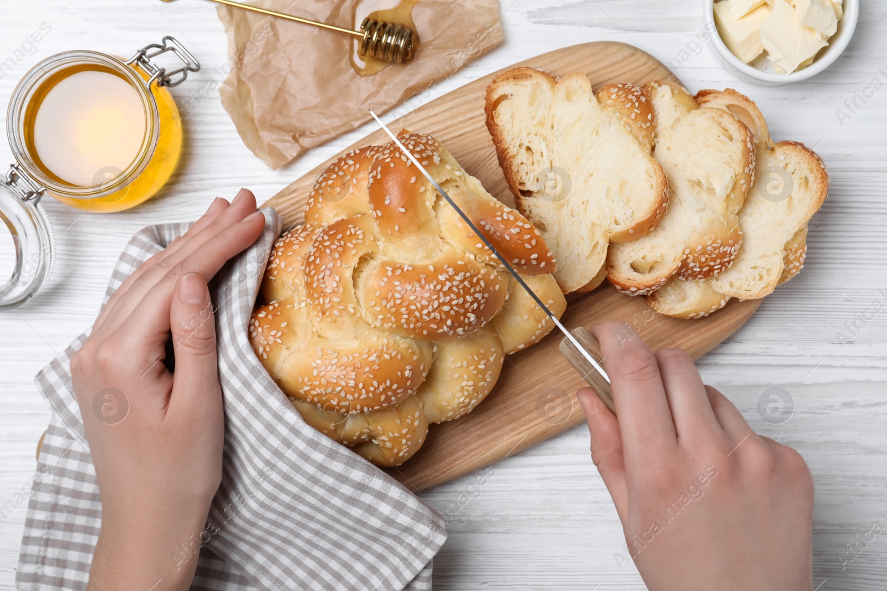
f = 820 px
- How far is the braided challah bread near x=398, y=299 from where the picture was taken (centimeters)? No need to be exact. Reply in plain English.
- The camera sees the braided challah bread near x=398, y=299 at a depth of 37 centimeters.
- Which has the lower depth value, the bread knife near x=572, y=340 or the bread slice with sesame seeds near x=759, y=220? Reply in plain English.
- Comparing the bread knife near x=572, y=340 with the bread slice with sesame seeds near x=759, y=220, the nearer to the camera is the bread knife.
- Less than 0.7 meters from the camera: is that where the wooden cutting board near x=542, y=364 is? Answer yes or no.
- yes
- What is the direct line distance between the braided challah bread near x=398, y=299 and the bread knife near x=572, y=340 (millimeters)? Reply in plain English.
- The distance of the braided challah bread near x=398, y=299 from the bread knife near x=572, y=340 is about 79 millimeters.
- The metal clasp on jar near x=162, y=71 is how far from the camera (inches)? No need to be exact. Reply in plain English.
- The camera sees the metal clasp on jar near x=162, y=71 at a depth of 17 inches.
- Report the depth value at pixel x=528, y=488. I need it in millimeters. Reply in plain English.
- Seen from the camera, pixel x=528, y=488 lies at a depth of 455 millimeters.
